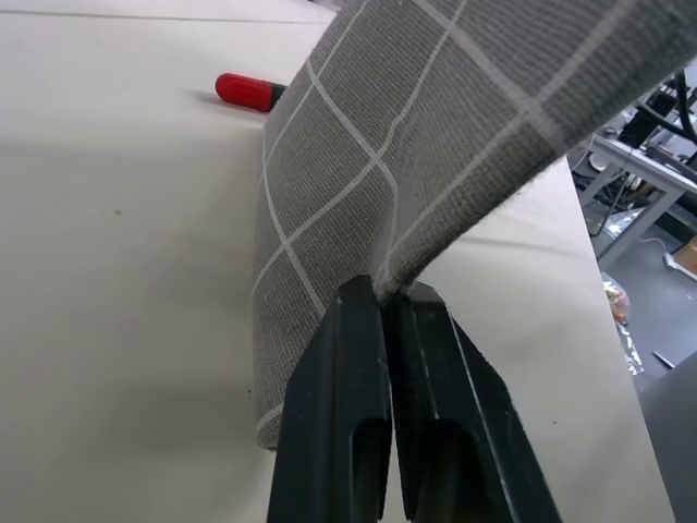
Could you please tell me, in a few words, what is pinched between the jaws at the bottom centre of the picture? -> A grey checked cloth
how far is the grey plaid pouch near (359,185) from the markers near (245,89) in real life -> About 182 millimetres.
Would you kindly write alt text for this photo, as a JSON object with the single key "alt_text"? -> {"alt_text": "Dark gripper jaws hold a grey checked fabric above a white tabletop, with a red-ended object partly hidden behind it and a cluttered room in the background."}
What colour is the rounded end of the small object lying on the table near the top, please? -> The rounded end is red.
